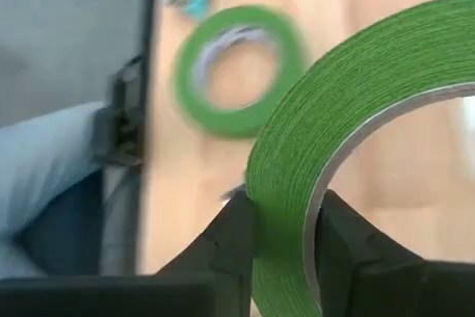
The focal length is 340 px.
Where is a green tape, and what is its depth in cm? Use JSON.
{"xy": [239, 123], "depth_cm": 28.2}
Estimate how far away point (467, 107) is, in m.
0.247
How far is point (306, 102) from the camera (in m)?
0.083
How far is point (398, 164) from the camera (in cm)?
25.7
